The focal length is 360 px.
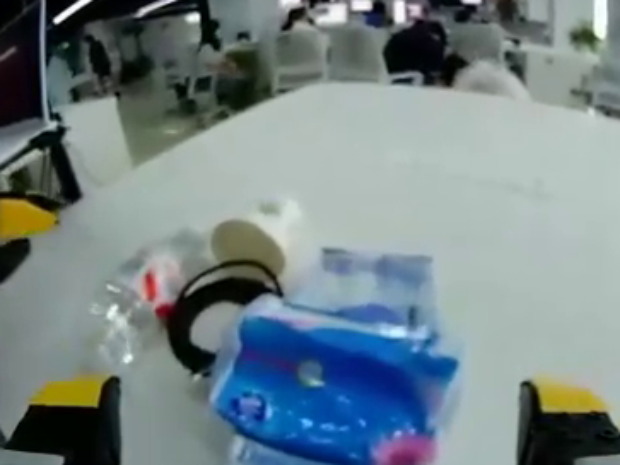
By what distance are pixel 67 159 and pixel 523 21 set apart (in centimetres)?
581.4

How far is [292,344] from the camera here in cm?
20.0

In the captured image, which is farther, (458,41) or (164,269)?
(458,41)

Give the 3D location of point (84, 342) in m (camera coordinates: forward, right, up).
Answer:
(0.284, -0.213, -0.106)

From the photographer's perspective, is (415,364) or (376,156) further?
(376,156)

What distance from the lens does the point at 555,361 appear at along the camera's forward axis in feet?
0.721

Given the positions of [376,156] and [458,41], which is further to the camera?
[458,41]

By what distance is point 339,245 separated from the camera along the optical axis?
377 millimetres

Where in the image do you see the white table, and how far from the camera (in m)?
[600, 235], 0.333 m

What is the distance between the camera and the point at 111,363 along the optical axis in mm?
264

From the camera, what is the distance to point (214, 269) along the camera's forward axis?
0.320 m

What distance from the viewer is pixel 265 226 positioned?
0.311 meters

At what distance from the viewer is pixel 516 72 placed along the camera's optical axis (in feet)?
7.890

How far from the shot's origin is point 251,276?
0.327m

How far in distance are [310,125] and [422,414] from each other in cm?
64.4

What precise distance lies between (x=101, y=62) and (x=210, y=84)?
2810 mm

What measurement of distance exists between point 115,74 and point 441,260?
6.124m

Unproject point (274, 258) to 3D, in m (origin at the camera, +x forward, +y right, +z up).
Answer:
(0.314, -0.031, -0.023)
